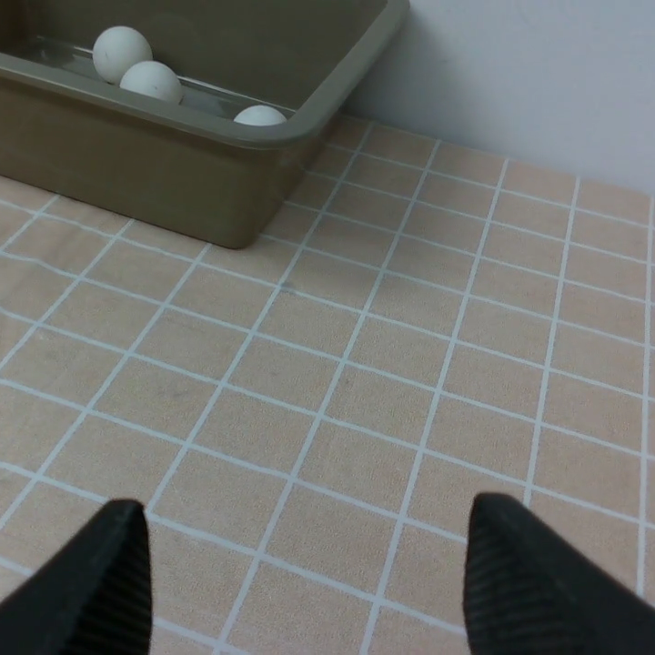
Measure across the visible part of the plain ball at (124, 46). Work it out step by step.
True size ≈ 3.8 cm
Edges: (95, 68), (141, 35)
Apparent size = √((141 - 95)² + (68 - 35)²) = 57 px
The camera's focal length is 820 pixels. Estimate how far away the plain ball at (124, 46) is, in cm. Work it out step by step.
Depth = focal length · true size / apparent size = 820 · 3.8 / 57 = 54.7 cm
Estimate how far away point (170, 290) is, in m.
0.43
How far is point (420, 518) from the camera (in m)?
0.34
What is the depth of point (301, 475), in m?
0.35
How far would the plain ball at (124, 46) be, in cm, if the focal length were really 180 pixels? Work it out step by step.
Depth = focal length · true size / apparent size = 180 · 3.8 / 57 = 12.0 cm
